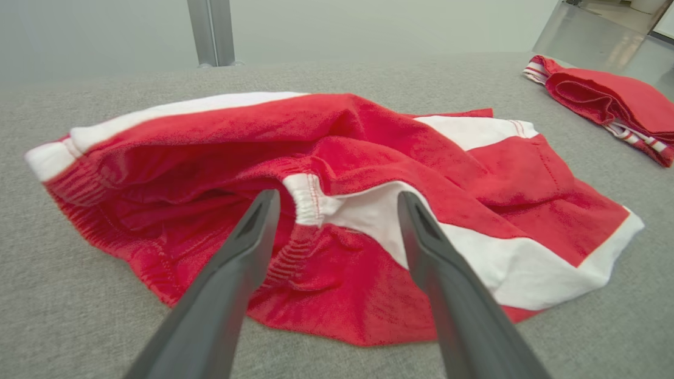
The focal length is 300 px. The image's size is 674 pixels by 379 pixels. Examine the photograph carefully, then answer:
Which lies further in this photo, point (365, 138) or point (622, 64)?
point (622, 64)

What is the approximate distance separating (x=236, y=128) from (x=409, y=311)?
0.115m

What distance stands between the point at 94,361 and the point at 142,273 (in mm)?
41

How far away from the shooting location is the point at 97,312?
0.132 m

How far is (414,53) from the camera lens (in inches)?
31.20

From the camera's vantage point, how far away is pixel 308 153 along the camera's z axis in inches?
5.56

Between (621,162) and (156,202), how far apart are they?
0.404 metres

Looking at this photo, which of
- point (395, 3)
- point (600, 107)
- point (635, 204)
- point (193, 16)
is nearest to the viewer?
point (635, 204)

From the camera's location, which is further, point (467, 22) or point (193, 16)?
point (467, 22)

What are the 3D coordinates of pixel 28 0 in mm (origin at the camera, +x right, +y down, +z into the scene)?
(-486, -299, 416)

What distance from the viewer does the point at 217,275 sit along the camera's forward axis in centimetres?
7.1

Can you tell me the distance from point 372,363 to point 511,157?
16.0 centimetres

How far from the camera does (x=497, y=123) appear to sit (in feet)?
0.749

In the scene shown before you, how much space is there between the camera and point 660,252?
0.218 meters

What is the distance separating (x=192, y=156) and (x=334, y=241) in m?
0.076

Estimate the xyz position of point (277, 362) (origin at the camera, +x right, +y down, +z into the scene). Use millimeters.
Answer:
(-26, 77, 131)

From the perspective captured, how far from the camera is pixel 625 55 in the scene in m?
2.232

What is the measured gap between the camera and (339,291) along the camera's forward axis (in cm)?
14.9

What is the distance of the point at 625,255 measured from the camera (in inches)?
8.24

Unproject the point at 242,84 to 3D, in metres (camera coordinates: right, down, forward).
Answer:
(-0.095, -0.106, 0.293)

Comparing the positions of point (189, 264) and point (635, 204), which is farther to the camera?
point (635, 204)

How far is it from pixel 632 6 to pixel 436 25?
4.441 metres

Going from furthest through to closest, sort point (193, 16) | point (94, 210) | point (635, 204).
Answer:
point (193, 16) > point (635, 204) > point (94, 210)
